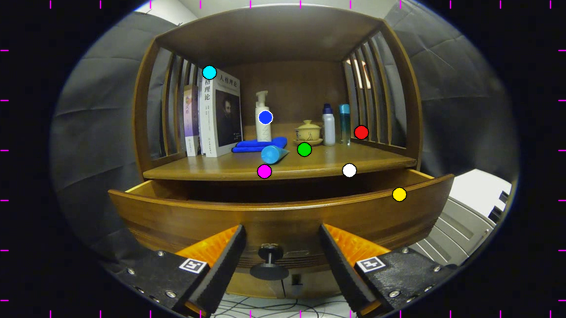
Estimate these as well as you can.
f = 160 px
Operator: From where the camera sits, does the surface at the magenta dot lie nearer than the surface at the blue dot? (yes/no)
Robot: yes
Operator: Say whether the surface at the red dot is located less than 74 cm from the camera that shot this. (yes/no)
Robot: yes
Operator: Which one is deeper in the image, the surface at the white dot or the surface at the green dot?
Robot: I think the surface at the green dot.
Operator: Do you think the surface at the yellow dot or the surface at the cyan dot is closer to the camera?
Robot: It's the surface at the yellow dot.
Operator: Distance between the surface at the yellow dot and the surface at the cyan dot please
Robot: Approximately 46.3 cm.
